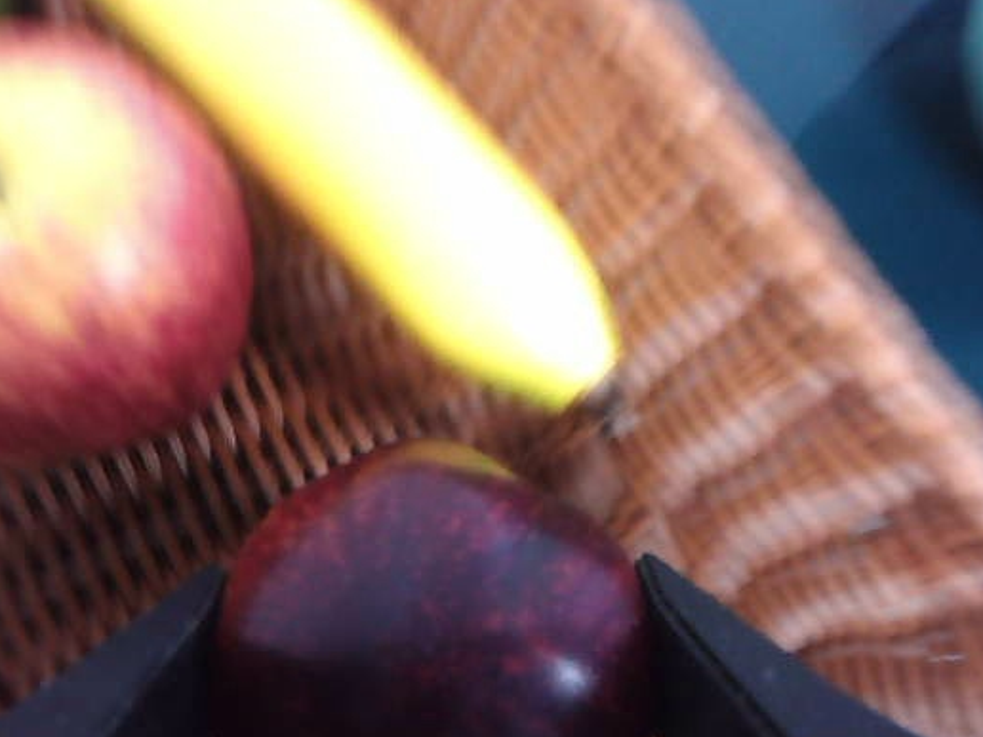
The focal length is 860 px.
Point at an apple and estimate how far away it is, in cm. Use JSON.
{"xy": [14, 235], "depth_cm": 11.9}
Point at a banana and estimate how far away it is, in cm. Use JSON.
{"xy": [364, 147], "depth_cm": 15.7}
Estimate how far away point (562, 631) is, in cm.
9.8
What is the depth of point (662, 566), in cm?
11.7
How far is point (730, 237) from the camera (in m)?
0.15
